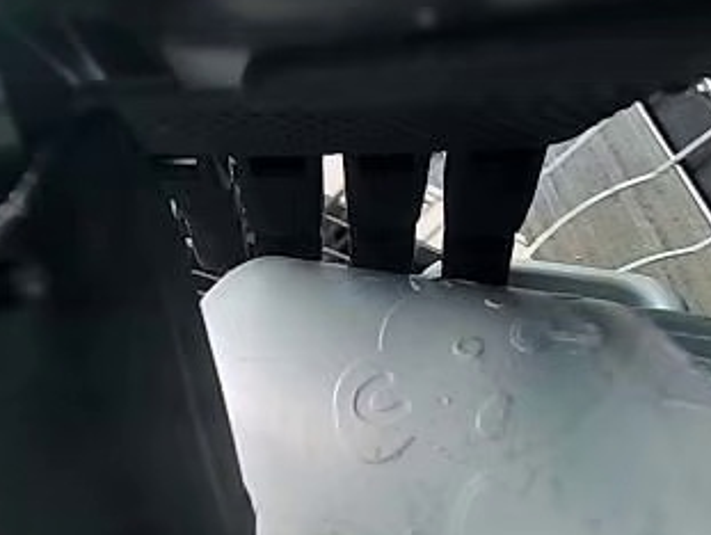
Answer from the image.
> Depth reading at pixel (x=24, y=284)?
0.044 m
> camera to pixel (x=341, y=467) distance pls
0.088 m
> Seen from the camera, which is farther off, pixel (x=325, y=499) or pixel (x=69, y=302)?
Pixel (x=325, y=499)
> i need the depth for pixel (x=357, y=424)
0.090 m
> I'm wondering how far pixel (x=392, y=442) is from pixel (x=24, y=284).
0.054 m
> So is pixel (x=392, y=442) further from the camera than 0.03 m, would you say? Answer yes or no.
Yes
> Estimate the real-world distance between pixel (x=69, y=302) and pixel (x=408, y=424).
0.052 m
